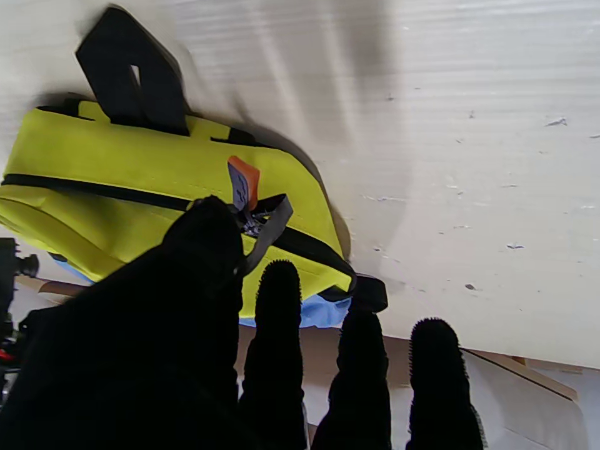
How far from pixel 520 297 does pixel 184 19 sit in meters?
0.397

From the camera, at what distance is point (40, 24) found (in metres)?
0.185

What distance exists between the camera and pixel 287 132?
0.734ft

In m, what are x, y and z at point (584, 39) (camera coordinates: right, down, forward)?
(0.115, -0.075, 0.146)

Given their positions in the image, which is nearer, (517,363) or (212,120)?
(212,120)

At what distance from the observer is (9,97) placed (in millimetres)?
246

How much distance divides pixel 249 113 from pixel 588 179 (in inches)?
8.14

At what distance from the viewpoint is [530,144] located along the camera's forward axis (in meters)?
0.197

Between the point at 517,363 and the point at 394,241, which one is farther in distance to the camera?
the point at 517,363

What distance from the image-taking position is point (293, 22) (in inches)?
6.32

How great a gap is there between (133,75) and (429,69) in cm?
16.1

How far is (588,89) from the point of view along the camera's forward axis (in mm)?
163

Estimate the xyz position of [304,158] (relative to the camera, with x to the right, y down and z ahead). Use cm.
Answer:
(0.3, -4.7, 24.3)

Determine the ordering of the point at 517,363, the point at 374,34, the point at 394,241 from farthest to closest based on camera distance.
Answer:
the point at 517,363 > the point at 394,241 > the point at 374,34

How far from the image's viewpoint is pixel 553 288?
0.340 metres

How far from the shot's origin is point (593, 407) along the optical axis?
584 millimetres

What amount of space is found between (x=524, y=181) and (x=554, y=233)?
2.75 inches

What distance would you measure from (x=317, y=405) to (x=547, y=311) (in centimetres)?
40.4

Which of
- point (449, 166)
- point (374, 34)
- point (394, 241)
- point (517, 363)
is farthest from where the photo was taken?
point (517, 363)

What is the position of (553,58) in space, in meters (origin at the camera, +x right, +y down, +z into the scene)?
(0.109, -0.072, 0.154)

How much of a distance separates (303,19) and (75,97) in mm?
178

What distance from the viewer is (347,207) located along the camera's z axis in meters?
0.286

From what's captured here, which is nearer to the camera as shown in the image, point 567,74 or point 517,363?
point 567,74
